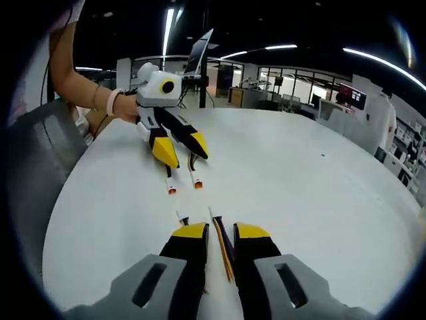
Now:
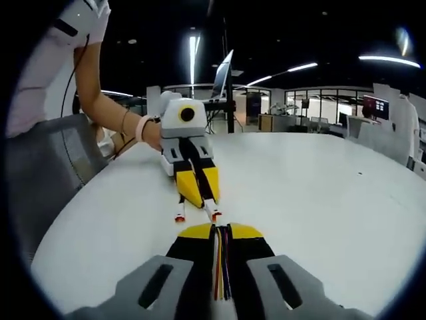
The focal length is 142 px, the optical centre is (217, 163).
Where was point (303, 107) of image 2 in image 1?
[275, 84]
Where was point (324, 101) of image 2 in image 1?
[298, 81]
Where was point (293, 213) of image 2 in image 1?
[262, 183]
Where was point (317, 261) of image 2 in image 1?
[282, 221]
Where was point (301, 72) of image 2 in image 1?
[279, 51]
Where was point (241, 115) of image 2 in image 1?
[211, 87]
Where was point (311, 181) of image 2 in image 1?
[278, 158]
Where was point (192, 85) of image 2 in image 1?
[163, 56]
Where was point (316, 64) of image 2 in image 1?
[295, 46]
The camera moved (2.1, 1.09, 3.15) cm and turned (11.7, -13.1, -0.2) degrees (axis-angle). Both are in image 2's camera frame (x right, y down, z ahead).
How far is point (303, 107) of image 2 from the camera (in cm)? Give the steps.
Same point in image 1: (275, 84)
Lens distortion: too large to triangulate
Depth ≈ 389.8 cm
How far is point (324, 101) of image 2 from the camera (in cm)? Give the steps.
Same point in image 1: (298, 81)
Lens distortion: too large to triangulate
Depth ≈ 400.1 cm
